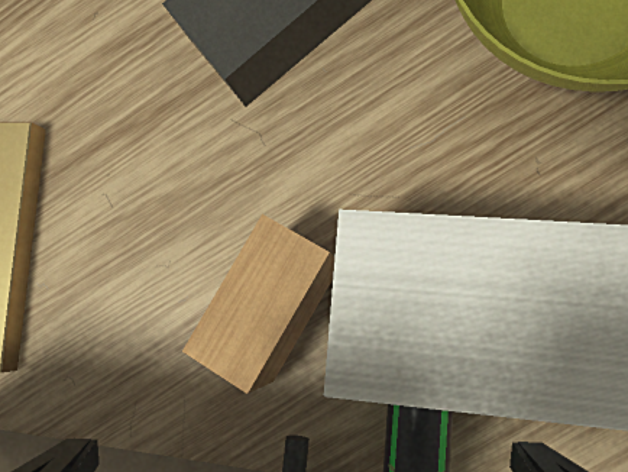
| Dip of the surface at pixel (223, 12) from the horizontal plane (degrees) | 0 deg |
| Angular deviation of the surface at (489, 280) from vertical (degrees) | 90 deg |
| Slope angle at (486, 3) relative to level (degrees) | 49 deg |
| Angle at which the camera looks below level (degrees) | 77 deg |
